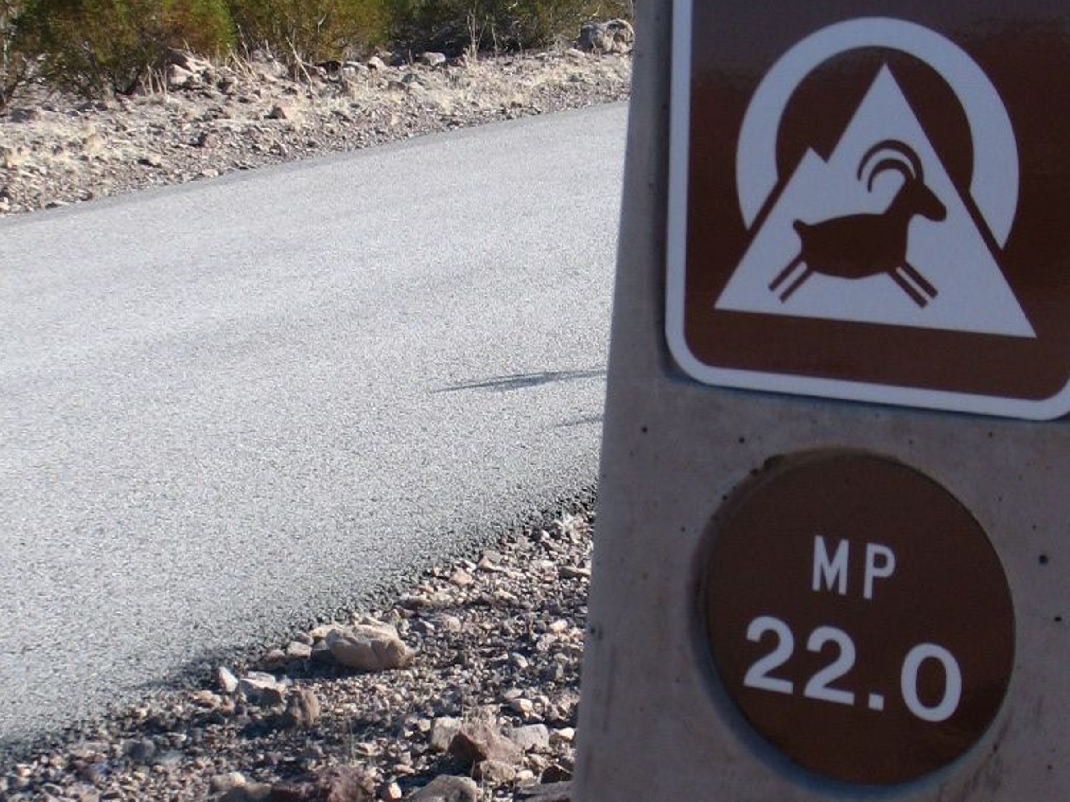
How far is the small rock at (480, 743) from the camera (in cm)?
397.1
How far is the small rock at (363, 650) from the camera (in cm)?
455.5
